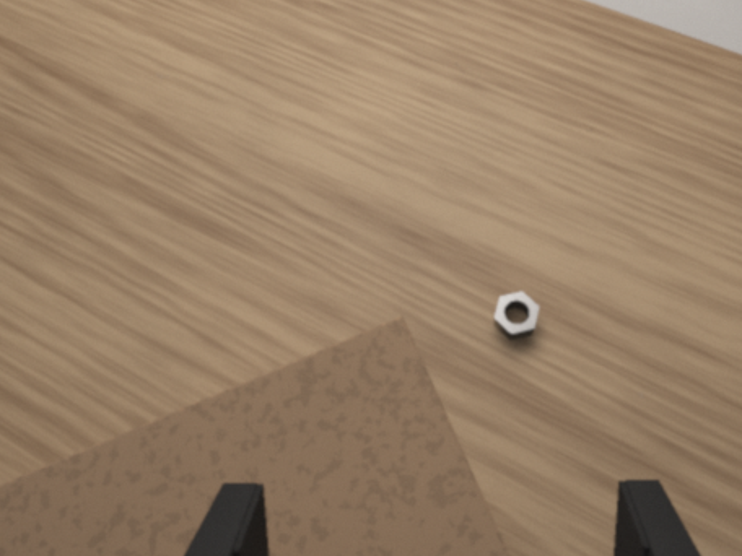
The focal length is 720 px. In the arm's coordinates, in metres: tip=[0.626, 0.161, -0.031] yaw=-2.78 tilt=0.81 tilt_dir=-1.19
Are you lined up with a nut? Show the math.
Nut: pixel (521, 304)
Going straight down, the gripper lands at: (443, 536)
Error right in the picture ~ 0.025 m
Error up in the picture ~ 0.070 m
Picture right, in the arm's axes = (cos(yaw), sin(yaw)) = (cos(-2.78), sin(-2.78)) = (-0.935, -0.354)
Picture up, in the arm's axes = (-sin(yaw), cos(yaw)) = (0.354, -0.935)
Move = error right * picture right + error up * picture up = 0.025 * (-0.935, -0.354) + 0.070 * (0.354, -0.935) = (0.001, -0.074) m
Target = tip + move = (0.626, 0.161) + (0.001, -0.074) = (0.627, 0.087) m
Length of the move = sqrt(0.001**2 + (-0.074)**2) = 0.074 m
Lined up (within 0.02 m)? 0.074 >= 0.02, so no
